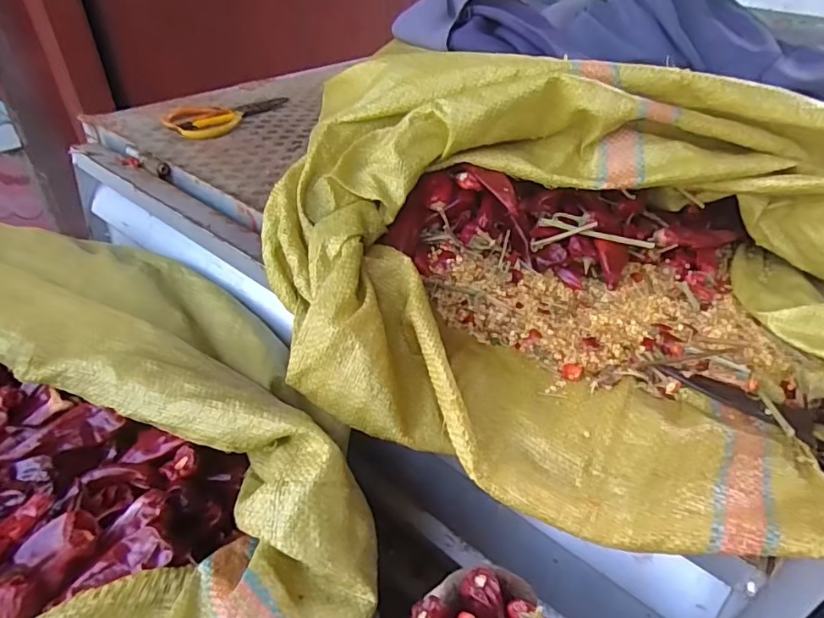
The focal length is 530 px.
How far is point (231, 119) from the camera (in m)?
0.857
